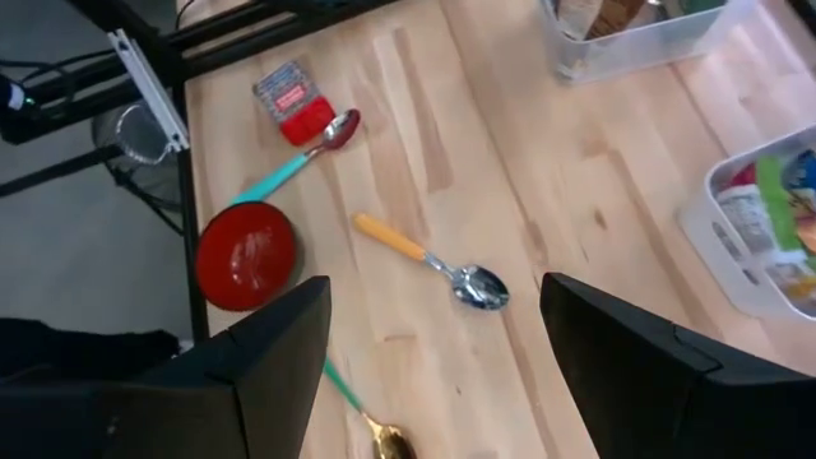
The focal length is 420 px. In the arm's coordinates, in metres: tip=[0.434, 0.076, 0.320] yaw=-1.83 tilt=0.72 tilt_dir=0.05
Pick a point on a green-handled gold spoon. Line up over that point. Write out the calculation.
Green-handled gold spoon: pixel (384, 431)
Spot straight below the gripper: (500, 347)
Gap right in the image ~ -0.115 m
Gap up in the image ~ -0.078 m
Image right, in the arm's axes = (cos(yaw), sin(yaw)) = (cos(-1.83), sin(-1.83)) = (-0.256, -0.967)
Image up, in the arm's axes = (-sin(yaw), cos(yaw)) = (0.967, -0.256)
Move = gap right * image right + gap up * image up = -0.115 * (-0.256, -0.967) + (-0.078) * (0.967, -0.256) = (-0.046, 0.131) m
Target = tip + move = (0.434, 0.076) + (-0.046, 0.131) = (0.388, 0.207) m
Length of the move = sqrt((-0.046)**2 + 0.131**2) = 0.139 m
Lined up before the move (within 0.02 m)? 0.139 >= 0.02, so no
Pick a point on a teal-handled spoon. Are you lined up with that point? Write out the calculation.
Teal-handled spoon: pixel (341, 128)
Spot straight below the gripper: (500, 347)
Gap right in the image ~ -0.168 m
Gap up in the image ~ 0.252 m
Image right, in the arm's axes = (cos(yaw), sin(yaw)) = (cos(-1.83), sin(-1.83)) = (-0.256, -0.967)
Image up, in the arm's axes = (-sin(yaw), cos(yaw)) = (0.967, -0.256)
Move = gap right * image right + gap up * image up = -0.168 * (-0.256, -0.967) + 0.252 * (0.967, -0.256) = (0.287, 0.098) m
Target = tip + move = (0.434, 0.076) + (0.287, 0.098) = (0.721, 0.174) m
Length of the move = sqrt(0.287**2 + 0.098**2) = 0.303 m
Lined up (within 0.02 m)? 0.303 >= 0.02, so no
